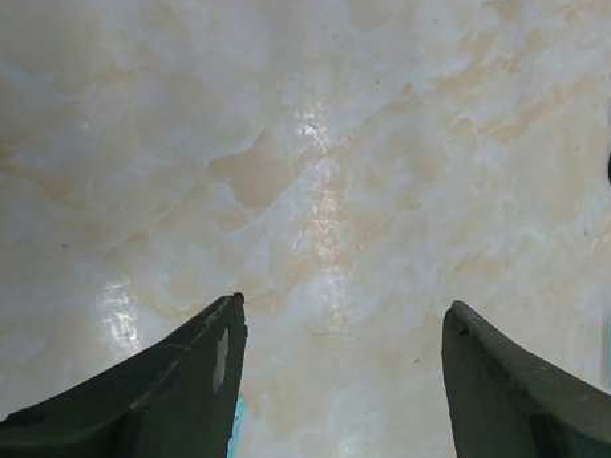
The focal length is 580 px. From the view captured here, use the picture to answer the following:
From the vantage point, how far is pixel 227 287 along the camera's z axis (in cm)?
24.3

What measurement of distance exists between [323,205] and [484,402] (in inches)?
6.34

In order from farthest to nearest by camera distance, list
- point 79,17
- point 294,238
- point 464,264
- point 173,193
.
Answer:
point 464,264
point 294,238
point 173,193
point 79,17

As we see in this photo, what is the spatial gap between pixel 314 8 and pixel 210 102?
5.8cm

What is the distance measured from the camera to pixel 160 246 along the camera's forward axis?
228 mm

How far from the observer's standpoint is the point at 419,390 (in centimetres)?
29.6

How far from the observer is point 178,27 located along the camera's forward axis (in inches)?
8.50

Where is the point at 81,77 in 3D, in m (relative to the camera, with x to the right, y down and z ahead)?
(-0.078, -0.053, 0.206)

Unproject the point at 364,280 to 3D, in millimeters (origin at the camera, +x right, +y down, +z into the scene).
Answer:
(28, 24, 270)

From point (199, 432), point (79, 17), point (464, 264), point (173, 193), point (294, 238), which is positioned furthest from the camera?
point (464, 264)

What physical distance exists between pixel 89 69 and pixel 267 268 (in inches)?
4.06

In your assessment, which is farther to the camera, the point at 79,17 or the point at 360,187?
the point at 360,187

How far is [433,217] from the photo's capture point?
27.9cm

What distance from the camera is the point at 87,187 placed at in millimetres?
214

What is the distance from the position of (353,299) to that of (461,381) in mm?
151

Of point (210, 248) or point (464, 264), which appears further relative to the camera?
point (464, 264)

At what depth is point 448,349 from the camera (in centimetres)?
13.6

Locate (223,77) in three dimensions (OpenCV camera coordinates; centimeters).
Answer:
(-3.1, -5.9, 22.6)

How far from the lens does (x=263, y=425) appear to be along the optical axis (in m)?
0.26

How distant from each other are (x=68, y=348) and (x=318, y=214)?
0.372 ft

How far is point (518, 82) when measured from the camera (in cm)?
28.5

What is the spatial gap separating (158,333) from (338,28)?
0.478 ft

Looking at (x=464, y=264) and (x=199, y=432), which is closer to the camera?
(x=199, y=432)
